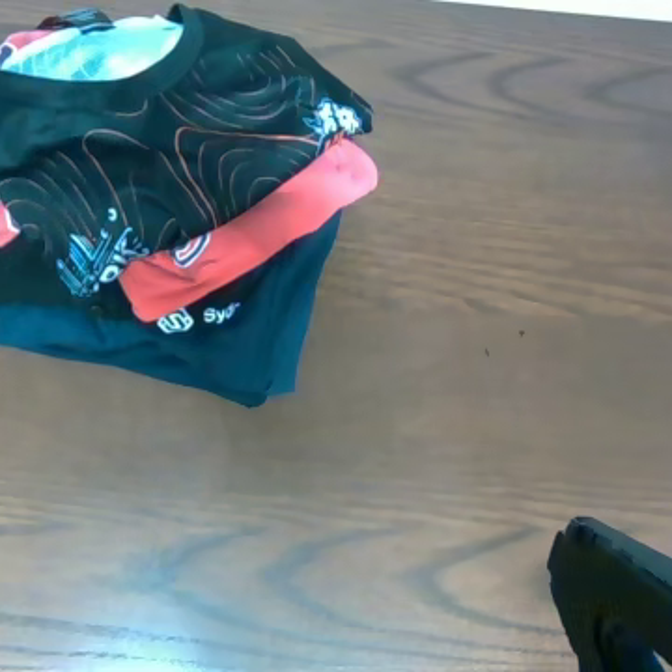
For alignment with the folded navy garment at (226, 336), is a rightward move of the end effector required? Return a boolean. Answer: false
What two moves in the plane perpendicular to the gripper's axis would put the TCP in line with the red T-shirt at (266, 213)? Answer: 3 millimetres left and 36 millimetres down
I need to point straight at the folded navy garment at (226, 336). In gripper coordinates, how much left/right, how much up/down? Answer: 30 millimetres left and 118 millimetres down
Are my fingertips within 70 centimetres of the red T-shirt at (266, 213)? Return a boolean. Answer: true
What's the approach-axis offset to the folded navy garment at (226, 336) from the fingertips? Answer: approx. 317 millimetres
